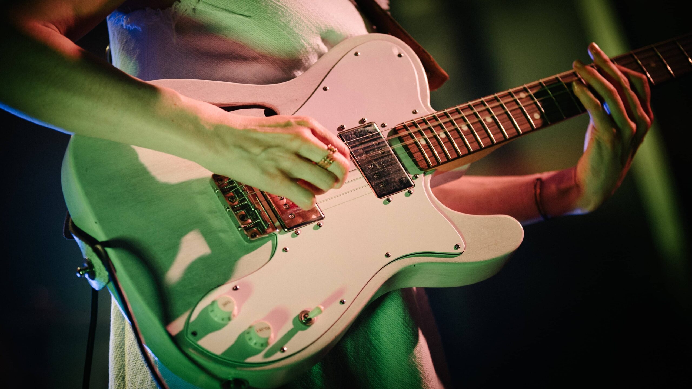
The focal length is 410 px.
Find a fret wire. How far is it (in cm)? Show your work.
Position in the image: (419, 145)
Endpoints: (405, 123), (431, 167)
Apparent span = √((431 - 405)² + (167 - 123)²) = 51 px
Physical span ≈ 5.3 cm
Distance from the camera = focal length × physical span / apparent span = 410 × 5.3 / 51 = 42.6 cm
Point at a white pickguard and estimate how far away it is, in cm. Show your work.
Position in the image: (330, 263)
Endpoints: (203, 346), (428, 200)
Apparent span = √((428 - 203)² + (346 - 200)²) = 268 px
Physical span ≈ 23.2 cm
Distance from the camera = focal length × physical span / apparent span = 410 × 23.2 / 268 = 35.5 cm
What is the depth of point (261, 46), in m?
0.460
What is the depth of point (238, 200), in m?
0.353
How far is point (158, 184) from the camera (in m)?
0.342
